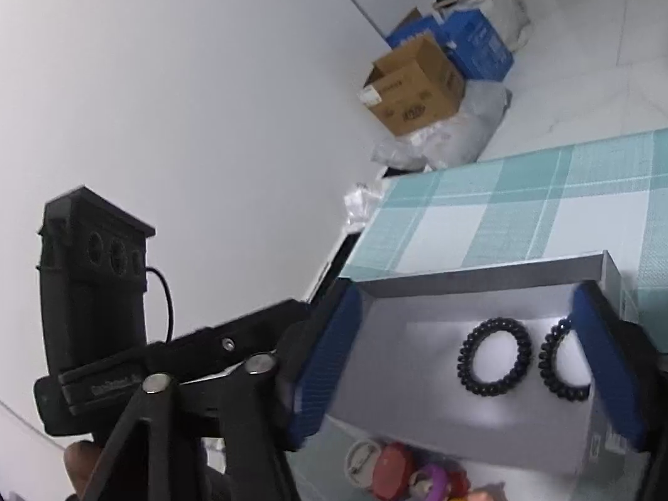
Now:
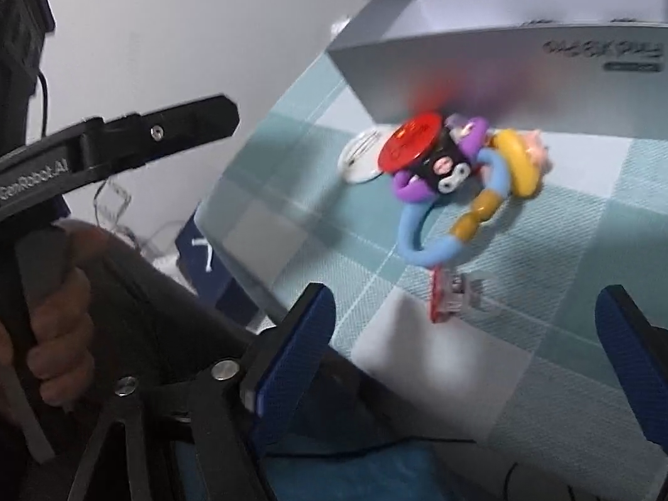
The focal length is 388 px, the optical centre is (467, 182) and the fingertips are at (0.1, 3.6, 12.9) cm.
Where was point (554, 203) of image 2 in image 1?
out of view
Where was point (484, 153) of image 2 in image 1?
out of view
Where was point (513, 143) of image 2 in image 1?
out of view
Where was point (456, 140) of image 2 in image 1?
out of view
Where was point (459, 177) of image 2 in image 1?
out of view
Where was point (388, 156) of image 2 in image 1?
[378, 481]
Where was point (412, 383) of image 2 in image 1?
out of view
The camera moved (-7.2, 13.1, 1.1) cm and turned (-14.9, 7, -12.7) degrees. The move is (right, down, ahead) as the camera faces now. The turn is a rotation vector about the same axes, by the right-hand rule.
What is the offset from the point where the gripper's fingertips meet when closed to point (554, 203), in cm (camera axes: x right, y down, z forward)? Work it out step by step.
In image 1: out of view, so can't triangulate
Depth by eye: about 16.7 cm
Right of the camera = (x - centre x) * depth / focal length = (554 - 467) * 16.7 / 388 = 3.7 cm
Down from the camera = (y - centre y) * depth / focal length = (203 - 182) * 16.7 / 388 = 0.9 cm
Offset = (right, down, depth) - fingertips = (3.7, 0.9, 16.7) - (0.1, 3.6, 12.9) = (3.6, -2.7, 3.8) cm
Between the fingers? no
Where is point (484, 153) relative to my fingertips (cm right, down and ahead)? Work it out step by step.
In image 1: out of view, so can't triangulate
Depth by eye: about 16.3 cm
Right of the camera = (x - centre x) * depth / focal length = (484 - 467) * 16.3 / 388 = 0.7 cm
Down from the camera = (y - centre y) * depth / focal length = (153 - 182) * 16.3 / 388 = -1.2 cm
Offset = (right, down, depth) - fingertips = (0.7, -1.2, 16.3) - (0.1, 3.6, 12.9) = (0.6, -4.8, 3.4) cm
Between the fingers? no
